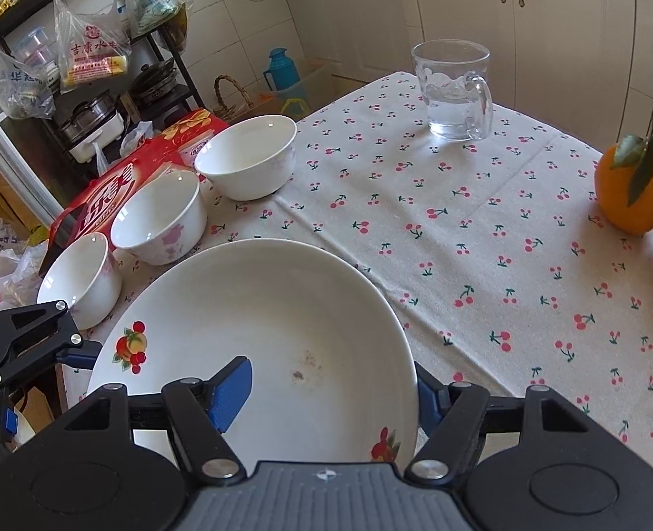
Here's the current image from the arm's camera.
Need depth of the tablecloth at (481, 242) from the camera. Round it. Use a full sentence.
The tablecloth at (481, 242) lies at roughly 0.26 metres from the camera.
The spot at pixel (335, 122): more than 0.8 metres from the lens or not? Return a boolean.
False
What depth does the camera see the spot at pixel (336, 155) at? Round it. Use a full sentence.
The distance between the lens and the spot at pixel (336, 155) is 0.38 metres.
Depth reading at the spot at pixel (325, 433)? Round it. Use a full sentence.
The camera is separated from the spot at pixel (325, 433) by 0.13 metres.
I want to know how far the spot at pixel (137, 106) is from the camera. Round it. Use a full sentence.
In camera coordinates, the spot at pixel (137, 106) has a depth of 1.24 metres.
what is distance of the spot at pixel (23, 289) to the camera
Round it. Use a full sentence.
From where the picture was taken, the spot at pixel (23, 289) is about 0.60 metres away.
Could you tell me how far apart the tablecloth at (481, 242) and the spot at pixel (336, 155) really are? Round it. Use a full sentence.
Going straight from the tablecloth at (481, 242) to the spot at pixel (336, 155) covers 0.19 metres.
